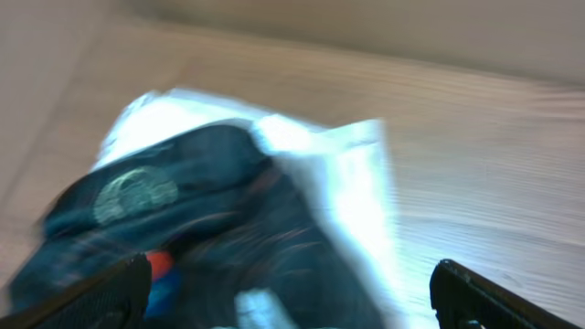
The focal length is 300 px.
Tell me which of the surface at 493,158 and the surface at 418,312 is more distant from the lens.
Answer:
The surface at 493,158.
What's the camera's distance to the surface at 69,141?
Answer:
31.9 cm.
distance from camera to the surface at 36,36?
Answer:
30.4 cm.
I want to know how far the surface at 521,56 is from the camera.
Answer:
28.9 cm.
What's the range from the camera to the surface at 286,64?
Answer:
33.4 cm.
